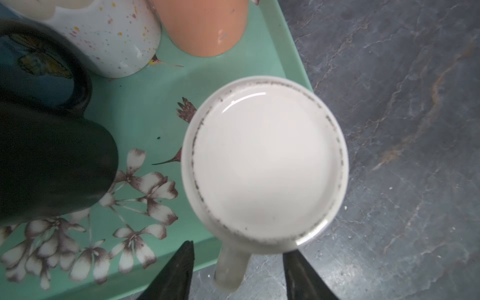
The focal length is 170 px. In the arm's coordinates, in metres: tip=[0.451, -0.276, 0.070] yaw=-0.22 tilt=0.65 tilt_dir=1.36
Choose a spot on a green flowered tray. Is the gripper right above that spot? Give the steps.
Green flowered tray: at (145, 108)
Spot straight below the gripper: (238, 246)
Gap right in the image ≈ -0.091 m
Gap up in the image ≈ 0.102 m
Image right, in the arm's axes = (cos(yaw), sin(yaw)) = (cos(-0.22), sin(-0.22)) = (0.976, -0.218)
Image up, in the arm's axes = (-sin(yaw), cos(yaw)) = (0.218, 0.976)
Move = gap right × image right + gap up × image up = -0.091 × (0.976, -0.218) + 0.102 × (0.218, 0.976) = (-0.067, 0.119) m
Target = tip + move = (0.451, -0.276) + (-0.067, 0.119) = (0.384, -0.157) m
Length of the move = √((-0.067)² + 0.119²) = 0.137 m
Lined up (within 0.02 m)? 0.137 ≥ 0.02, so no
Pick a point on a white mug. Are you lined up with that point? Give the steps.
White mug: at (264, 166)
Spot straight below the gripper: (238, 246)
Gap right in the image ≈ 0.012 m
Gap up in the image ≈ 0.041 m
Image right, in the arm's axes = (cos(yaw), sin(yaw)) = (cos(-0.22), sin(-0.22)) = (0.976, -0.218)
Image up, in the arm's axes = (-sin(yaw), cos(yaw)) = (0.218, 0.976)
Move = gap right × image right + gap up × image up = 0.012 × (0.976, -0.218) + 0.041 × (0.218, 0.976) = (0.021, 0.037) m
Target = tip + move = (0.451, -0.276) + (0.021, 0.037) = (0.472, -0.239) m
Length of the move = √(0.021² + 0.037²) = 0.043 m
Lined up (within 0.02 m)? 0.043 ≥ 0.02, so no
